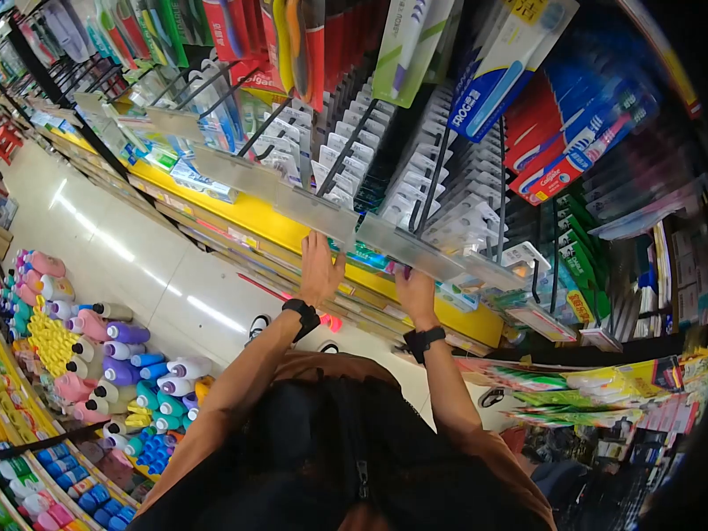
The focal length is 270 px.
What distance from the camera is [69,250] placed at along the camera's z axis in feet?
3.319

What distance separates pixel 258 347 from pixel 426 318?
0.960ft

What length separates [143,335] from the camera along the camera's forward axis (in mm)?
1066

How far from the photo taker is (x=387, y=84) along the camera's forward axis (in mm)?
208

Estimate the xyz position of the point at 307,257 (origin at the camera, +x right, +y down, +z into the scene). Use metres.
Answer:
(-0.090, -0.015, 0.522)

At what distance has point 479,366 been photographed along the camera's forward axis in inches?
26.93

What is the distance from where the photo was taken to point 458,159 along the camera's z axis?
1.346 feet

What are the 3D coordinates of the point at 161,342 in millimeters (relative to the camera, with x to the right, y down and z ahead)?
(-1019, 427, 1154)

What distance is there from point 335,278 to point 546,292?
406mm

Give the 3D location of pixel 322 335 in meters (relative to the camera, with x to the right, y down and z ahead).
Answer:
(-0.148, 0.344, 1.300)

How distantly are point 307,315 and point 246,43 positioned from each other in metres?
0.409

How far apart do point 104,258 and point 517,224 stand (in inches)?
72.79

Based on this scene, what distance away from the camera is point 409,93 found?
211mm

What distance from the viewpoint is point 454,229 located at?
37.8 centimetres

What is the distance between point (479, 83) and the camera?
0.192 metres

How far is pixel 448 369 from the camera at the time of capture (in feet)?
1.387
